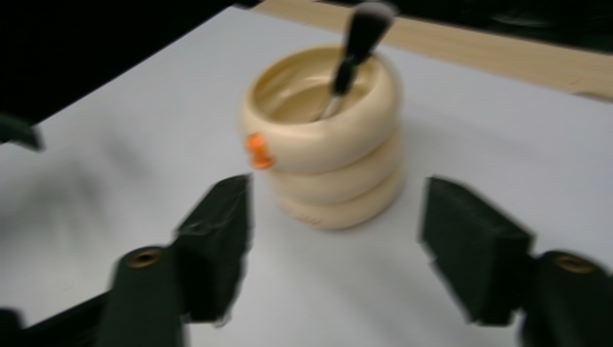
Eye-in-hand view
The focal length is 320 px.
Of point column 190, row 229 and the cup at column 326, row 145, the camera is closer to point column 190, row 229.
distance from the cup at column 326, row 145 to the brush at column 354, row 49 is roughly 6.3 centimeters
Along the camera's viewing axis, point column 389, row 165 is 20.0 centimeters out.
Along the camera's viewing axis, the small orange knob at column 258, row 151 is 17.8 centimeters out.
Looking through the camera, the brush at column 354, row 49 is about 18.5 centimeters away.
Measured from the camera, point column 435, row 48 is 38.4 centimeters away.
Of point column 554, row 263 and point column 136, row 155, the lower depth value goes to point column 554, row 263.
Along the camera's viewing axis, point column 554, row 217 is 20.3 centimeters out.
